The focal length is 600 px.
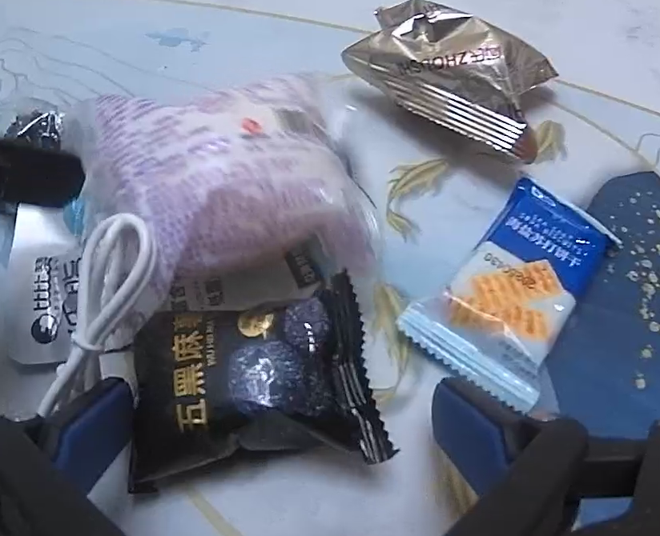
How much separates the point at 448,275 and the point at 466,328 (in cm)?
3.1

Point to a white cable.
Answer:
(117, 278)

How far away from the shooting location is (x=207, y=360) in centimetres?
14.5

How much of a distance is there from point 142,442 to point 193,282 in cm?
4.4

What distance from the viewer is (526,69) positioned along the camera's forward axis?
0.25 m

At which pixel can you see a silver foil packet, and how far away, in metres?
(449, 78), 0.229 metres

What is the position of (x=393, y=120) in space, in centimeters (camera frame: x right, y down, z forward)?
(2.9, -6.6, 26.2)

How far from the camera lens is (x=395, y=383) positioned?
184 mm

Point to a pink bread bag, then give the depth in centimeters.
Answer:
(229, 174), 15.2 centimeters

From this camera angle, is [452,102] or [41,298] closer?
[41,298]

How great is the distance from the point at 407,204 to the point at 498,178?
0.151ft

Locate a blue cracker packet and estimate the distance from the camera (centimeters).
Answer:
[509, 294], 18.9 centimeters

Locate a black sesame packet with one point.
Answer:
(253,382)

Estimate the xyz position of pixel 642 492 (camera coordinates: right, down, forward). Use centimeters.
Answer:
(4.2, 3.0, 6.8)

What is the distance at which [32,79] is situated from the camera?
0.882 feet

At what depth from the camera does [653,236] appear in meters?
0.23

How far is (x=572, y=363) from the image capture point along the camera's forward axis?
0.19m

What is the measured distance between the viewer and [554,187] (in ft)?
0.80

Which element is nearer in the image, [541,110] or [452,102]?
[452,102]

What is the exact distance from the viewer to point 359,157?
246 mm

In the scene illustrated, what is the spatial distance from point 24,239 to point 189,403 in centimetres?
9.7

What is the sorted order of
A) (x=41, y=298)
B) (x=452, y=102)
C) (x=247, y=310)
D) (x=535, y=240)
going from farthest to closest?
(x=452, y=102) → (x=535, y=240) → (x=41, y=298) → (x=247, y=310)
